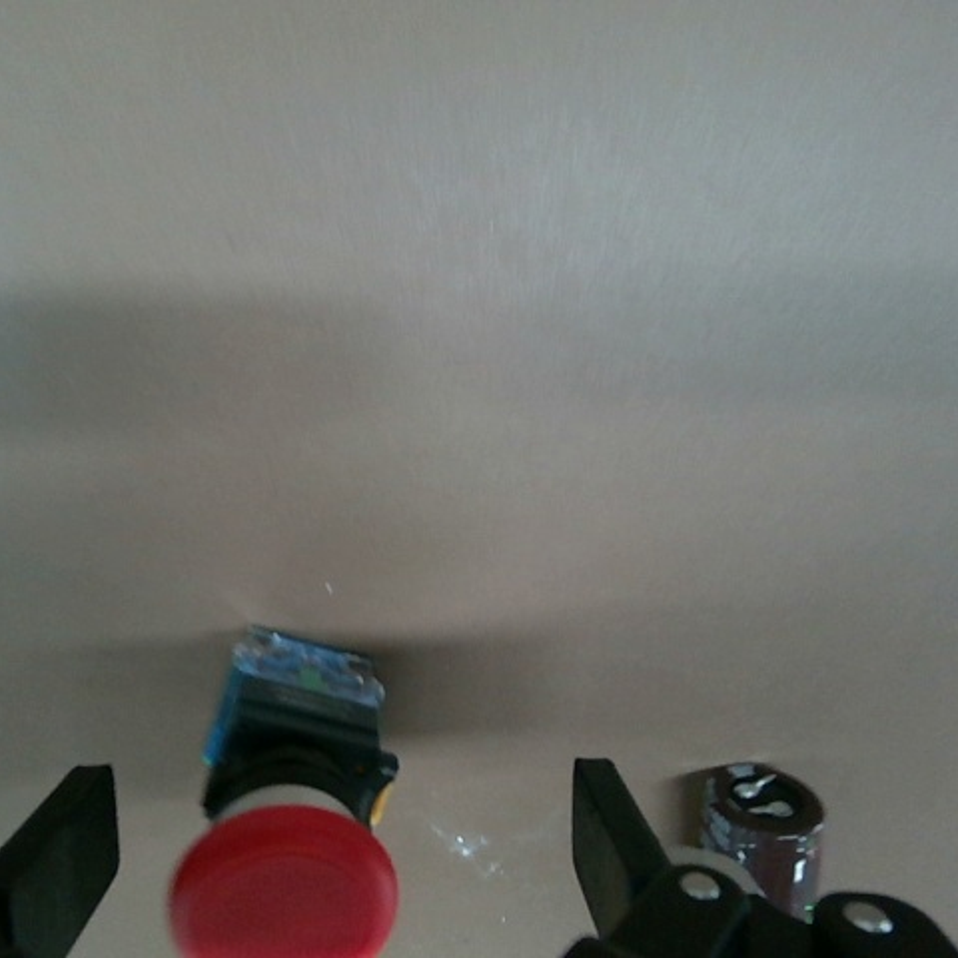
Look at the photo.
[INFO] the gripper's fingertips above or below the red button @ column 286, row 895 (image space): above
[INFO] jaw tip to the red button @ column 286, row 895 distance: 4 cm
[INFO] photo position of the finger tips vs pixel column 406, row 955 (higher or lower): higher
